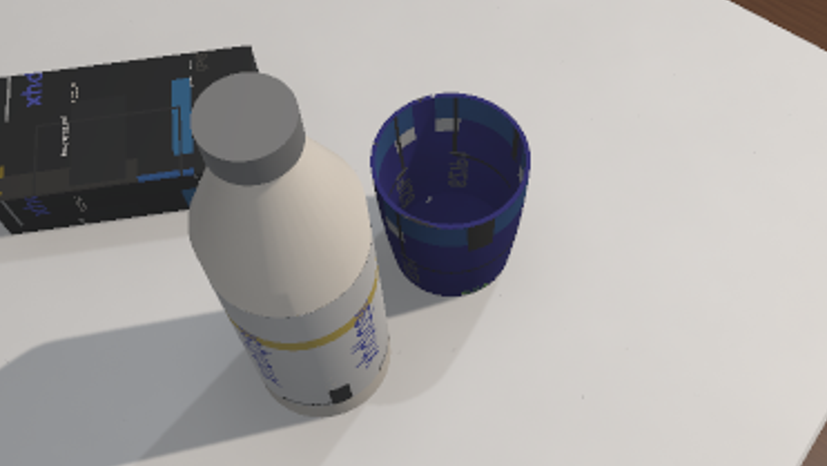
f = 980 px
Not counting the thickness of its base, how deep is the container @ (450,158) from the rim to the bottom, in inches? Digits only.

3

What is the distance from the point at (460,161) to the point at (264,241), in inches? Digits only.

7

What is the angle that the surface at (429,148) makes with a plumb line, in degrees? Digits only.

3

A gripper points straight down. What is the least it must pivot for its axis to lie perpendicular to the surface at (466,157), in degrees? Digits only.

86

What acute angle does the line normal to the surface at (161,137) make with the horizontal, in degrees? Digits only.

90

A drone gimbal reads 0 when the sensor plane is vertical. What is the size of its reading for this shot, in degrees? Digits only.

62

